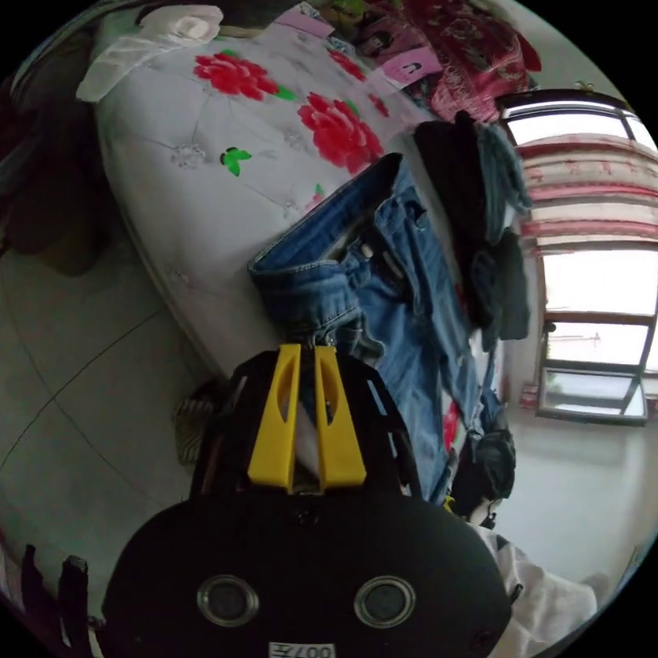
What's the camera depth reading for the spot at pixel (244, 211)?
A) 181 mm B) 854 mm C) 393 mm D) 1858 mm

A

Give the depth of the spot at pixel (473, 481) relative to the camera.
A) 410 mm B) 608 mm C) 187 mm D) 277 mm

B

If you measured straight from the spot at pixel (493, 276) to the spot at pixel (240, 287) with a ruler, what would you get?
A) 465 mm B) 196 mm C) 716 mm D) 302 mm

C

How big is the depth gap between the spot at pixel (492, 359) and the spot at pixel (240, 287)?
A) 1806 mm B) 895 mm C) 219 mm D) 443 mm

B

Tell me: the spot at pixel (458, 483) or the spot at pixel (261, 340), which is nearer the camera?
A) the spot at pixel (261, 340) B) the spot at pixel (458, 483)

A

